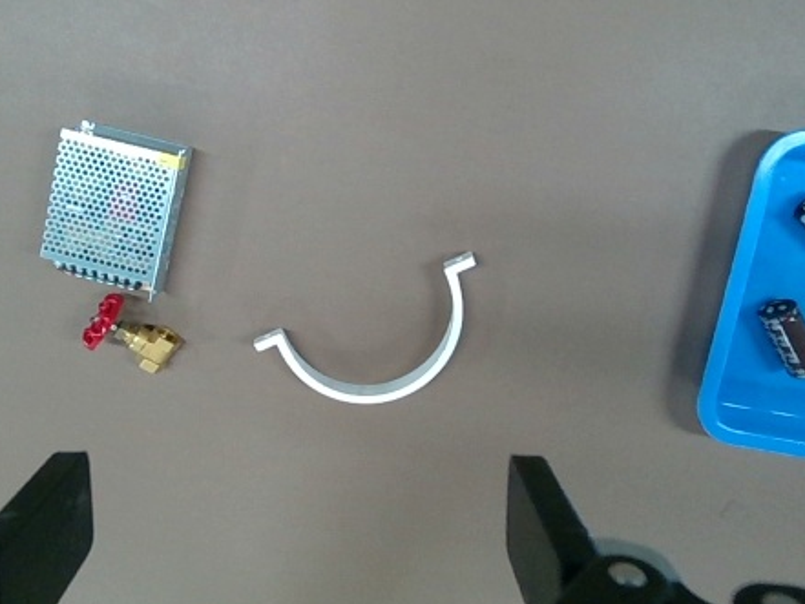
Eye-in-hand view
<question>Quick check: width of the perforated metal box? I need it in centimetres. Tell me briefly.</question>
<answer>Close to 10.6 cm.</answer>
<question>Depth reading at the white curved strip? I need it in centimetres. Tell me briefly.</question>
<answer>Maybe 60.6 cm.</answer>
